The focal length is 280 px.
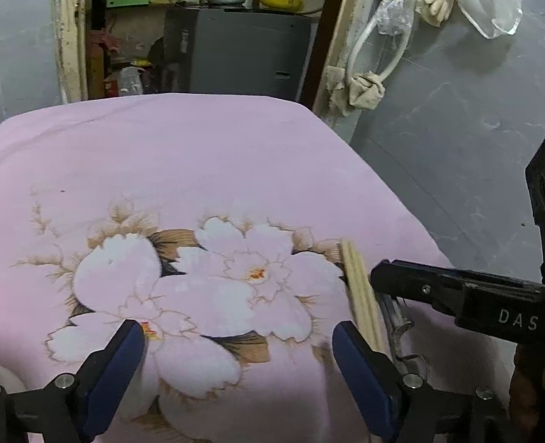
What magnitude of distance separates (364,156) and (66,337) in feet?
2.99

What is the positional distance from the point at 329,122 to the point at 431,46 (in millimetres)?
412

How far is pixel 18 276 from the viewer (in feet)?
0.37

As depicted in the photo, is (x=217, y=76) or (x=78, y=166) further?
(x=217, y=76)

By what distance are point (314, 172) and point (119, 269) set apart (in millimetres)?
192

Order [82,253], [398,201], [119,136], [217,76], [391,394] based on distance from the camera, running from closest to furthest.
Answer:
[391,394]
[82,253]
[119,136]
[398,201]
[217,76]

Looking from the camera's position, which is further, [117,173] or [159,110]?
[159,110]

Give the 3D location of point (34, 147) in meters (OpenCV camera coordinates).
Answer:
(-0.222, -0.079, 0.189)

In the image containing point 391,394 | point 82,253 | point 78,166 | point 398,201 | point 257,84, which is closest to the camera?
point 391,394

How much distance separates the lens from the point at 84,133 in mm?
219

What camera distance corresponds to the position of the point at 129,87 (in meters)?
1.22

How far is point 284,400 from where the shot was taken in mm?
107

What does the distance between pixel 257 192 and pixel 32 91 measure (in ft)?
1.99

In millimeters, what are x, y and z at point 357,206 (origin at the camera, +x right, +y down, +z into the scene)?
(76, -14, 241)

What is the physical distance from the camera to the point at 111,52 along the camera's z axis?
1.16m

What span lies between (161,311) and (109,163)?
14.1 centimetres

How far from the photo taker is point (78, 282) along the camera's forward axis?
0.12 meters

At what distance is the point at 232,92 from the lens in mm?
1016

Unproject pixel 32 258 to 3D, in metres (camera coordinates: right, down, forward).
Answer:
(-0.143, 0.019, 0.122)

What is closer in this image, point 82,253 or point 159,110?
point 82,253

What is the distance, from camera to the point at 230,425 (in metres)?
0.09

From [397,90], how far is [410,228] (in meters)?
0.64

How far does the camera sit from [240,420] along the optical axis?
0.10 meters
